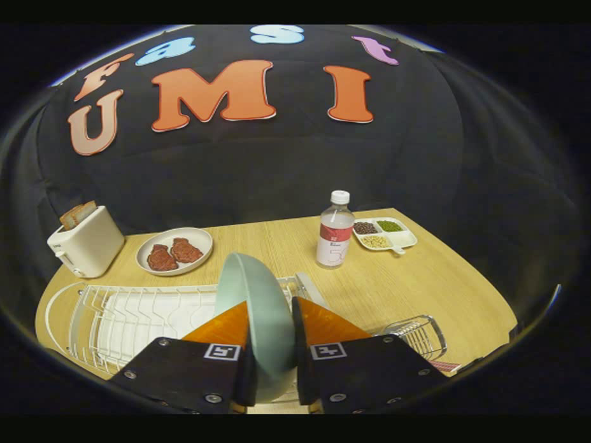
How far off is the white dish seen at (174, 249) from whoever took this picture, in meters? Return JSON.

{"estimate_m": 0.429}

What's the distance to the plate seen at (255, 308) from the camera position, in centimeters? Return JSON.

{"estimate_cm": 10.0}

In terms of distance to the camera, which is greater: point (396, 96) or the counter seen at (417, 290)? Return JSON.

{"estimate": "point (396, 96)"}

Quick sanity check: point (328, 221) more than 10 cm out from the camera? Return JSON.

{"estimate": true}

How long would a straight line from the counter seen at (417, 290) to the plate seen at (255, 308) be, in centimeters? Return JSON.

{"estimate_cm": 36.6}

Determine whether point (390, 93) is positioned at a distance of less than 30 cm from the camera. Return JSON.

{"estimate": false}

